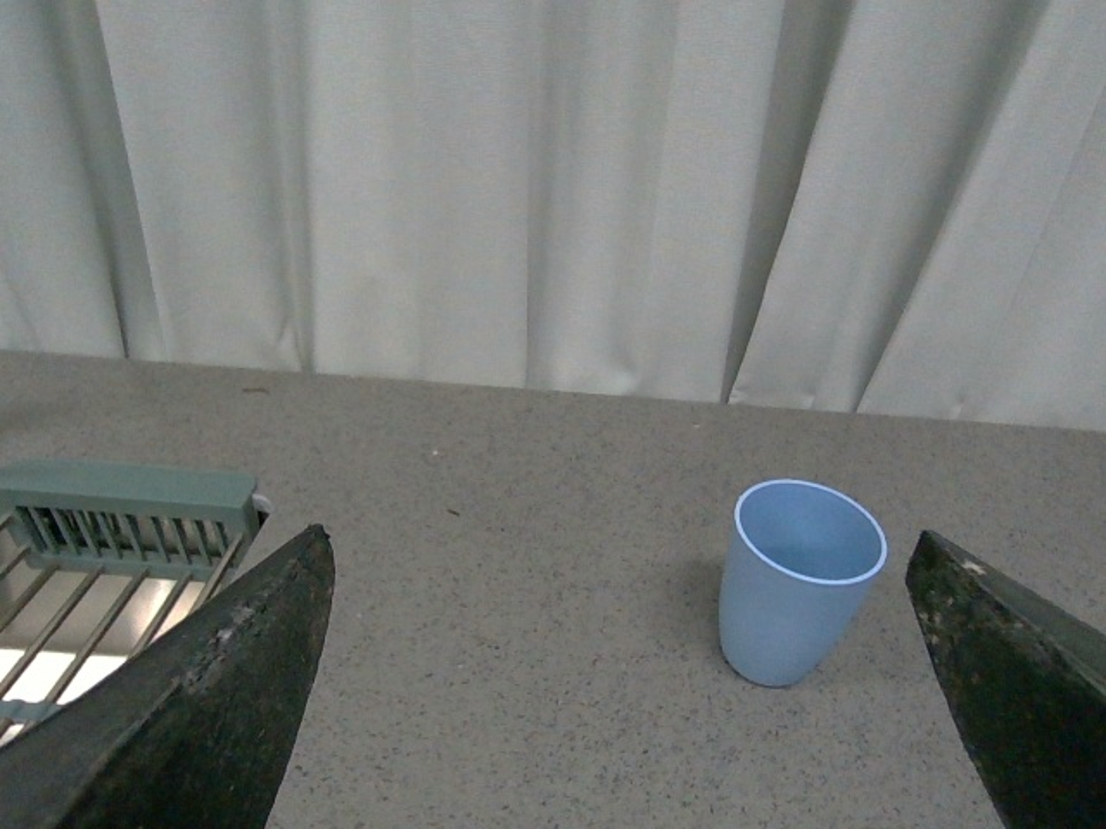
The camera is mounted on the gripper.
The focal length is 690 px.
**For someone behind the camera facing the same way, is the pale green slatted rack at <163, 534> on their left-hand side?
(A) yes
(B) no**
(A)

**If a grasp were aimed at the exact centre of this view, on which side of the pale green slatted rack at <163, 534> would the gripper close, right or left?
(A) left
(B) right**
(B)

